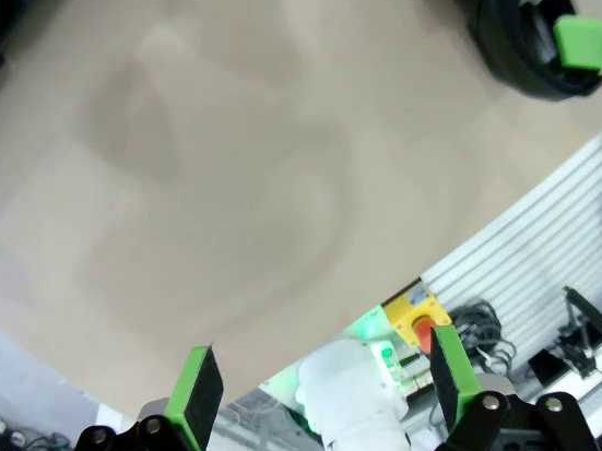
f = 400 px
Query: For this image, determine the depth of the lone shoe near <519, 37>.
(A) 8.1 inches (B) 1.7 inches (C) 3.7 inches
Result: A
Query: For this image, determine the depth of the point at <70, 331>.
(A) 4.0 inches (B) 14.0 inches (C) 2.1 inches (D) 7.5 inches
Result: B
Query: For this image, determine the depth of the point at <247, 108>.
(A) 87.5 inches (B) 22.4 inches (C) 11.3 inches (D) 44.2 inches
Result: C
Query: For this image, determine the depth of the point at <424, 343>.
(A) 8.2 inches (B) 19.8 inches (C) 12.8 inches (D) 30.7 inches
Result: B
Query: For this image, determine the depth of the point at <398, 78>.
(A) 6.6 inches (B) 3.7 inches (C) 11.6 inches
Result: C
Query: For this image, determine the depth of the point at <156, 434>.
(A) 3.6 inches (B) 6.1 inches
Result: A
